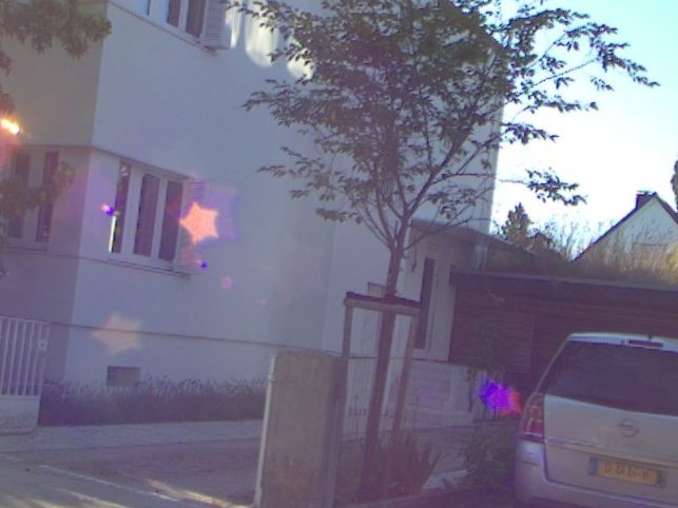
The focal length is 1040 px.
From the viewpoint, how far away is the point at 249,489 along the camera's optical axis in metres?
8.65

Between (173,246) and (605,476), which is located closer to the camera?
(605,476)

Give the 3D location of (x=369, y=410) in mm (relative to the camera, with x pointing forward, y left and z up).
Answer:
(9298, -263, -1358)

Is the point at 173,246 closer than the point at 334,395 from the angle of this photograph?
No

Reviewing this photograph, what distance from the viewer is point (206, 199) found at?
1365 centimetres

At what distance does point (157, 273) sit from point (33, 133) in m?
2.24

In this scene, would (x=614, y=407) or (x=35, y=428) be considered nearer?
(x=614, y=407)

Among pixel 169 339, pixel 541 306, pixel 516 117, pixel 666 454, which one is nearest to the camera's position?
pixel 666 454

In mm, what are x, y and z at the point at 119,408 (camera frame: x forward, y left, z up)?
(11829, 2546, -1712)

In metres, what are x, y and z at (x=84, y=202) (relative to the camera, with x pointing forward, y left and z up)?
(12.23, 3.01, 0.58)

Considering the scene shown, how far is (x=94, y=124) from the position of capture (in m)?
12.2

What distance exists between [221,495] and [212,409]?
552cm

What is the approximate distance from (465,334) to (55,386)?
460 inches

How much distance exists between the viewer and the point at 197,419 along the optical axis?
1320 cm

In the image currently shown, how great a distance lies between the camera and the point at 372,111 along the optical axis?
26.9 feet

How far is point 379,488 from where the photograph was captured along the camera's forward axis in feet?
30.0

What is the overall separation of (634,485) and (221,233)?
27.2 ft

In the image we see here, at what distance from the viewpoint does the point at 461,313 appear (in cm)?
2165

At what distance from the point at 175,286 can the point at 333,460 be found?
6.80 metres

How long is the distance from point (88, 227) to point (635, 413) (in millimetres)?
7235

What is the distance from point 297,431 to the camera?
7.24 meters

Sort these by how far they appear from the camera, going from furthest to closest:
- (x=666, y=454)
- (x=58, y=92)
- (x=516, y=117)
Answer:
(x=58, y=92) > (x=516, y=117) > (x=666, y=454)

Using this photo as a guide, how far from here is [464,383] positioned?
63.3 ft
